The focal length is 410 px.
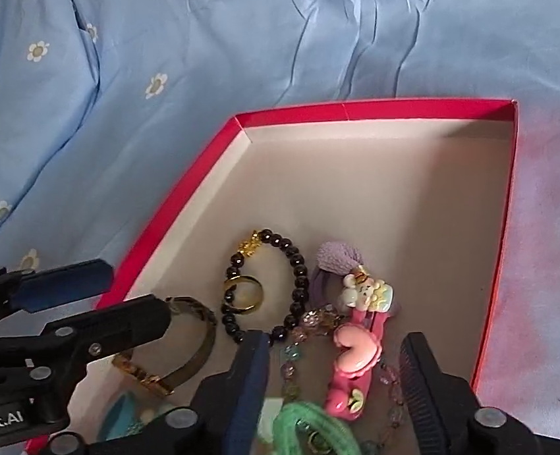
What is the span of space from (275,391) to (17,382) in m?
0.113

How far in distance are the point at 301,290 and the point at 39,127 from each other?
0.665 meters

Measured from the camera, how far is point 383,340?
0.167 m

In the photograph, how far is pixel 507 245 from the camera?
0.170 m

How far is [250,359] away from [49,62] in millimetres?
799

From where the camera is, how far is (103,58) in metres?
0.676

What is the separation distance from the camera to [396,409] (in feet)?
0.466

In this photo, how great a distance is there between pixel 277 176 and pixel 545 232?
6.89 inches

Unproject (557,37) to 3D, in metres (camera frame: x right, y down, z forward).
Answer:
(0.212, -0.154, 0.237)

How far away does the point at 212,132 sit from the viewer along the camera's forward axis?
393 millimetres

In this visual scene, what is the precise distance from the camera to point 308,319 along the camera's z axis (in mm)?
177

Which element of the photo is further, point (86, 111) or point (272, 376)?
point (86, 111)

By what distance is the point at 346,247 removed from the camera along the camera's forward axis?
199 millimetres

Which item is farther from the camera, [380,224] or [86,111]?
[86,111]

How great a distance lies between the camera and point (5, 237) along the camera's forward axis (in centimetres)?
53.0

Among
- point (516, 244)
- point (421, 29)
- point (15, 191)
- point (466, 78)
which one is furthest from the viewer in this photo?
point (15, 191)

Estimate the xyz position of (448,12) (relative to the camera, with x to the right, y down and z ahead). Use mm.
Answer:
(150, -202, 314)

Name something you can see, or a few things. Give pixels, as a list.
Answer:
- shallow red box (490, 272)
